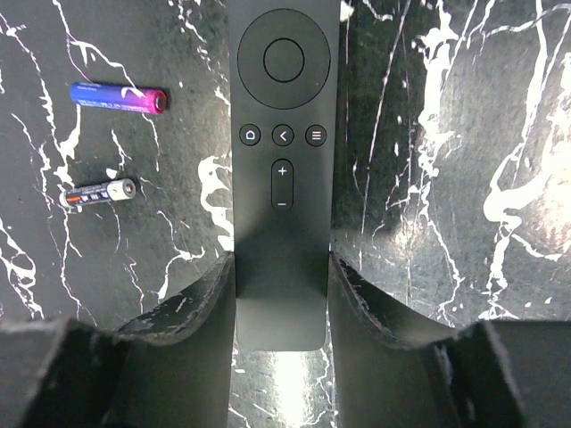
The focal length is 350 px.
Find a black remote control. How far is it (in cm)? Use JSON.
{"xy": [284, 40], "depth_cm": 11.8}
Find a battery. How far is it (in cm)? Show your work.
Pixel: (141, 100)
Edge pixels: (70, 93), (166, 102)
Size in pixels = √((166 − 70)² + (102 − 93)²) = 96 px
True size ≈ 4.5 cm
Distance from the camera = focal length × true size / size in pixels = 350 × 4.5 / 96 = 16.4 cm
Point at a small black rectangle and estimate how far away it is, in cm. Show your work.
Pixel: (282, 168)
Edge pixels: (282, 160), (282, 209)
Size in pixels = 209 − 160 = 49 px
True size ≈ 1.9 cm
Distance from the camera = focal length × true size / size in pixels = 350 × 1.9 / 49 = 13.6 cm
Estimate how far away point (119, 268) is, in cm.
20.9
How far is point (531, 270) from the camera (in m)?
0.154
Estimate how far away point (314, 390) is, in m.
0.215
